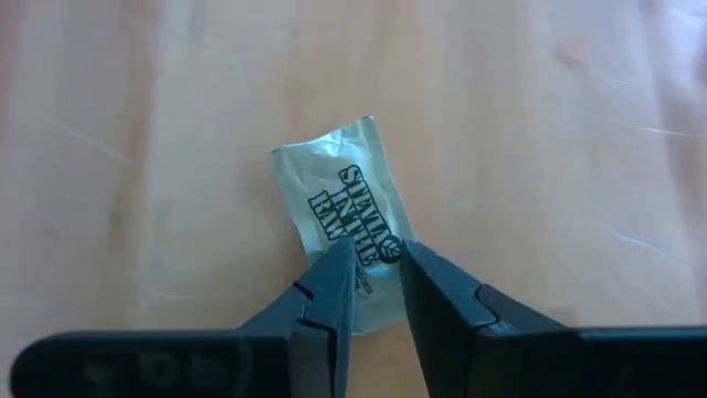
From the fingertips, the distance to the packet at pixel x=343, y=197 comes to 24 mm.
